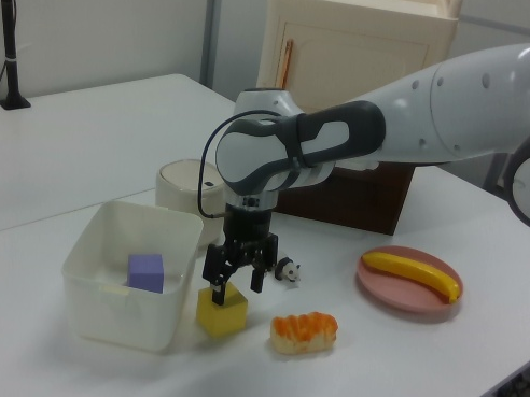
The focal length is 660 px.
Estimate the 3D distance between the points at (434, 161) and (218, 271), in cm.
39.7
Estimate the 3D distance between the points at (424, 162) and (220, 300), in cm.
42.6
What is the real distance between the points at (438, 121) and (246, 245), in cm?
42.7
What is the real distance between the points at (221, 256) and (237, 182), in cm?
18.4
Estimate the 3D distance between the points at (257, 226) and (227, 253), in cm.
6.5
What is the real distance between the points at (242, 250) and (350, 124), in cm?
36.0
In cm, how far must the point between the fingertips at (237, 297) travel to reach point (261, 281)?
5.0
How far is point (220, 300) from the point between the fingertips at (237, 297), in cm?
5.1
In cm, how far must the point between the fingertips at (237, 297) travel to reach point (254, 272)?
5.5
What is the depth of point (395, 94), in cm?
72.1
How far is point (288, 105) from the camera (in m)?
0.935
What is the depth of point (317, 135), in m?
0.766
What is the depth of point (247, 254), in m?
1.046
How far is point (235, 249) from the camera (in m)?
1.036
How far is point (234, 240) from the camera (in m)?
1.028
